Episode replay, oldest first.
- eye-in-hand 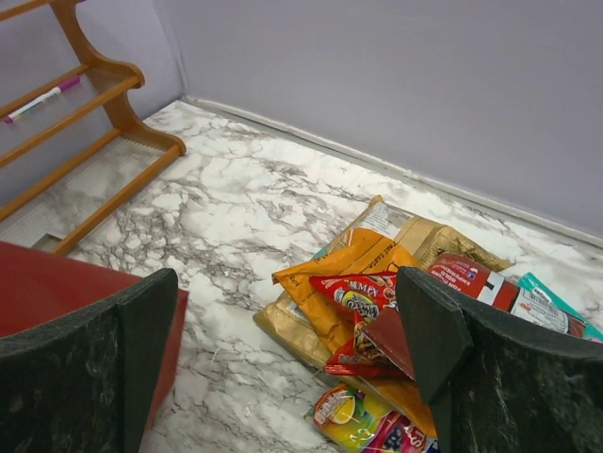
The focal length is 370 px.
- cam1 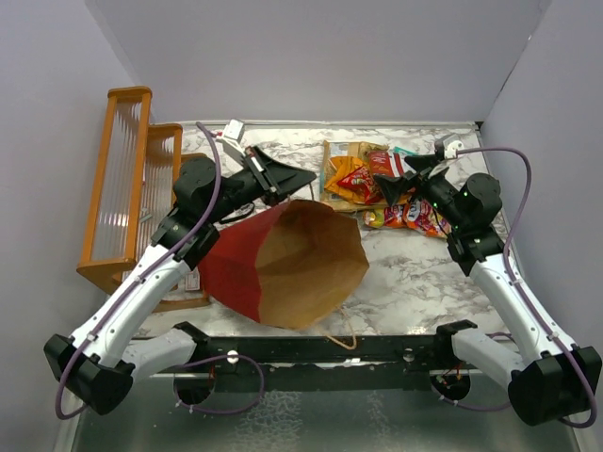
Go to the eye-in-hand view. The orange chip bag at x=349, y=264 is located 11.1 inches from the end effector's fingertips.
